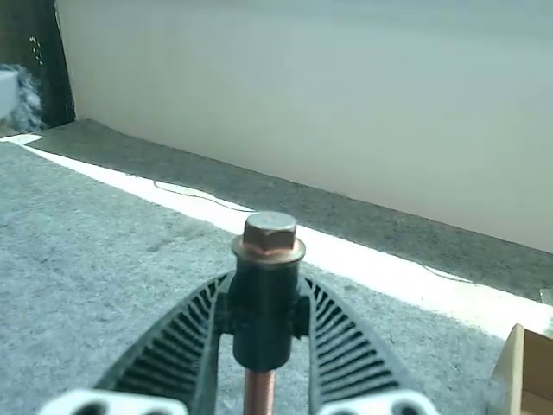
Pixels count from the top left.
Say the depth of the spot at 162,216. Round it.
Estimated at 44 cm.
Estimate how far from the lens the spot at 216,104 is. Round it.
56 cm from the camera.
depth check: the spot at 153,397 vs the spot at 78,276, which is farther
The spot at 78,276 is further.
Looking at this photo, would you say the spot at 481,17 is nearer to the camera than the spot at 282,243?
no
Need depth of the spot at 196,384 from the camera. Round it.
About 8 cm from the camera.
